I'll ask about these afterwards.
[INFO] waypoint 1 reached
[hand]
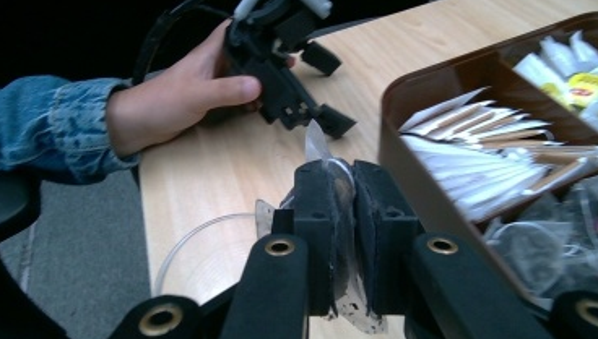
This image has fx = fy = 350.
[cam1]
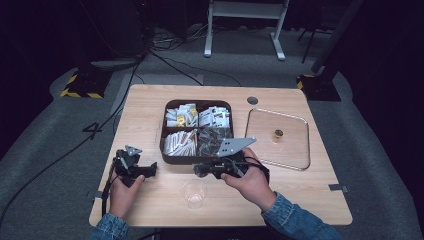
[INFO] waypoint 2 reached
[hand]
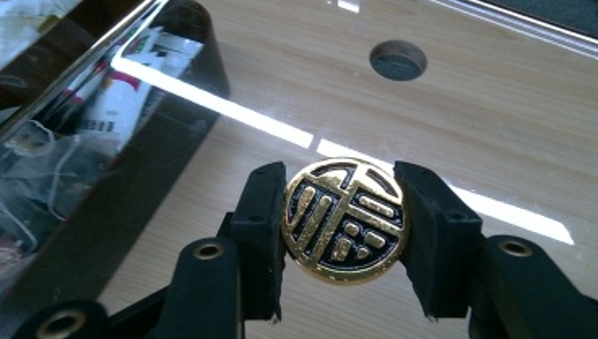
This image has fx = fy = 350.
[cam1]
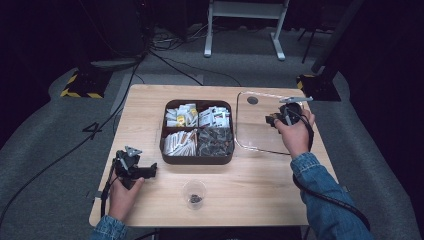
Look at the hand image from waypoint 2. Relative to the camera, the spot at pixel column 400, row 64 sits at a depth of 30 cm.
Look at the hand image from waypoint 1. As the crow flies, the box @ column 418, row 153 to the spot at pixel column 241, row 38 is 16 cm.
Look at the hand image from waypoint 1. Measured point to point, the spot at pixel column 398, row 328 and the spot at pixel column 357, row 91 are 23 cm apart.
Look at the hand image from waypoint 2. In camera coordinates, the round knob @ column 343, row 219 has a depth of 8 cm.
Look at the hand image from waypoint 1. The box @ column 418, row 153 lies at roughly 24 cm from the camera.
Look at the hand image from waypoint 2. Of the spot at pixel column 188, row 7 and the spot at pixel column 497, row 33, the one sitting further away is the spot at pixel column 497, row 33.
